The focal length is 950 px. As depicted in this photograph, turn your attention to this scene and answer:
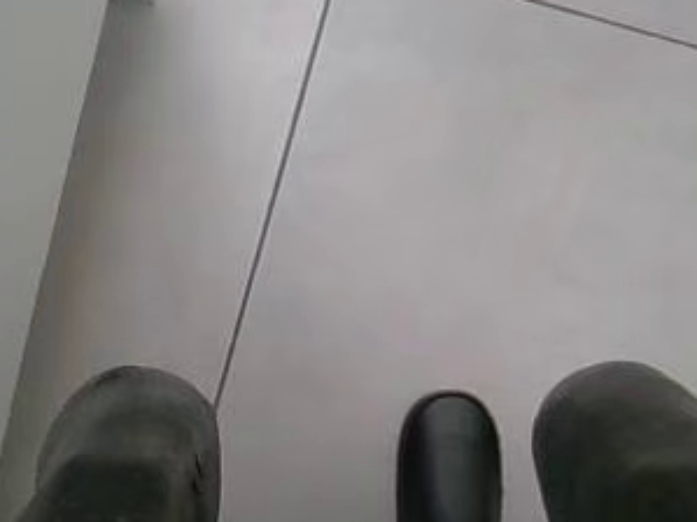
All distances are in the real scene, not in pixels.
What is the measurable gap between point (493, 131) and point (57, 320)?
0.328 metres

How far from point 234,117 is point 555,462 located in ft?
1.920

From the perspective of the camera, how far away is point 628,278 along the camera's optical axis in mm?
667

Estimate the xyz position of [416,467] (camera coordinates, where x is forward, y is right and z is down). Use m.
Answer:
(0.645, 0.046, 0.142)

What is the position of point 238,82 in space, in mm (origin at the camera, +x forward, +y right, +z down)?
(667, -75, -120)

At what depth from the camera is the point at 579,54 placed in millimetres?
671

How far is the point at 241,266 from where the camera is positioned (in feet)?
2.177

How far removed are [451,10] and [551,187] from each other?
13.8 centimetres

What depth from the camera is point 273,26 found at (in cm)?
66.8

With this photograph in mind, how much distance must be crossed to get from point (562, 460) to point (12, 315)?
572mm

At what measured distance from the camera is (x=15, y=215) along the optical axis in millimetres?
570

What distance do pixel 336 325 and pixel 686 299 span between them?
0.242 metres

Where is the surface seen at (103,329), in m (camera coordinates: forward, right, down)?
(0.659, -0.171, 0.048)

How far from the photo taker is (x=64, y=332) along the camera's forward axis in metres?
0.657

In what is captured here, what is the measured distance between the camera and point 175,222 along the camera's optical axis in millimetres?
663

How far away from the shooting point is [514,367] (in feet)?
2.181

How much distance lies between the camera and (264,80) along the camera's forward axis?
26.27 inches
